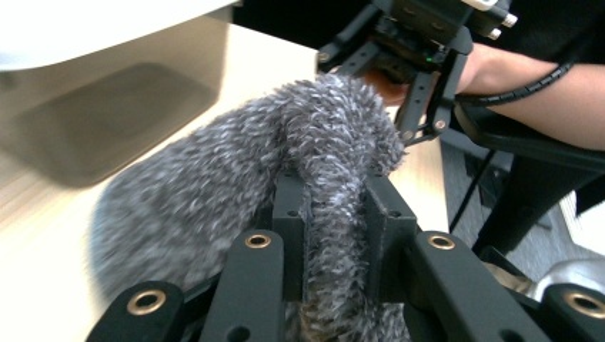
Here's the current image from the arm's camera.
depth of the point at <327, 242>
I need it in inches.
3.4in

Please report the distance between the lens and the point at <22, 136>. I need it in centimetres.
20.4cm

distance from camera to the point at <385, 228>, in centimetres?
7.8cm

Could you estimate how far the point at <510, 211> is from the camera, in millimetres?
487mm

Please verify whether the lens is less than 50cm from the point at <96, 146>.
Yes

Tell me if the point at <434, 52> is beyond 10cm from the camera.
Yes

